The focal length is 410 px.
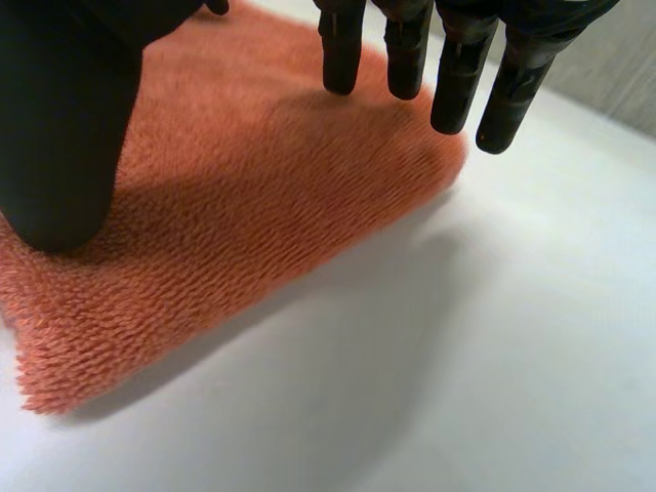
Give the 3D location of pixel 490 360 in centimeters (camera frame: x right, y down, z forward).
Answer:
(6.0, 4.3, 14.6)

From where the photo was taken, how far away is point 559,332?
0.545 ft

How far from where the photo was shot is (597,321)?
17.7 centimetres

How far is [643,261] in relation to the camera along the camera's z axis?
8.98 inches

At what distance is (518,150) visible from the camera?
316 mm

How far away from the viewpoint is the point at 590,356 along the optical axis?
0.524 ft

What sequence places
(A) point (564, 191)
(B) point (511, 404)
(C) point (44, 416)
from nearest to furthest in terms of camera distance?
1. (C) point (44, 416)
2. (B) point (511, 404)
3. (A) point (564, 191)

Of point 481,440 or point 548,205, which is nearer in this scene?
point 481,440

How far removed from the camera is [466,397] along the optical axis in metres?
0.132

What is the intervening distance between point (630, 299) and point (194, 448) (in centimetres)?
20.7

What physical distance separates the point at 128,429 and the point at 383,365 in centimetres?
7.9

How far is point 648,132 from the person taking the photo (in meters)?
0.487

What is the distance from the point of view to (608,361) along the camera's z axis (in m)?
0.160

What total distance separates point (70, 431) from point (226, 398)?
0.041 meters

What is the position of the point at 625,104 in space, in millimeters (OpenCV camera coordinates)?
(374, -172, 497)

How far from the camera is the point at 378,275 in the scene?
6.61 inches

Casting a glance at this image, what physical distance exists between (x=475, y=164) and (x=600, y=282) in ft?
0.348

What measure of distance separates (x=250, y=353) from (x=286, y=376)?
0.56 inches

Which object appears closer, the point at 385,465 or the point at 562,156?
the point at 385,465

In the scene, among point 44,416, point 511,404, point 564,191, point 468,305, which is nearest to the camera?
point 44,416

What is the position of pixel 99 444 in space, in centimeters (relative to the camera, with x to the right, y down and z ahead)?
(-5.9, 5.3, 10.5)
